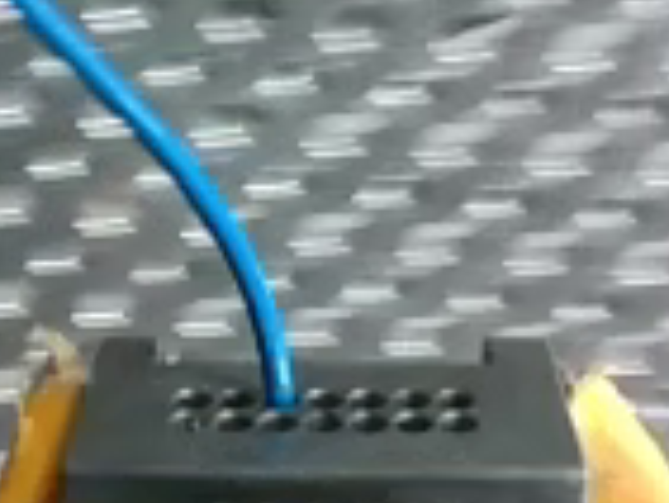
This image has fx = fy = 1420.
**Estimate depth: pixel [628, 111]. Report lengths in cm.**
~25 cm.

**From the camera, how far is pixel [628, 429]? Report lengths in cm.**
~13 cm.

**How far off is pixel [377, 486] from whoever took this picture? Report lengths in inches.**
~4 in.

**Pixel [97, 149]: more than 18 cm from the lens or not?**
Yes.

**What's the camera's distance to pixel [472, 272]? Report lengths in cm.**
~27 cm.

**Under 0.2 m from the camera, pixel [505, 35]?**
No.

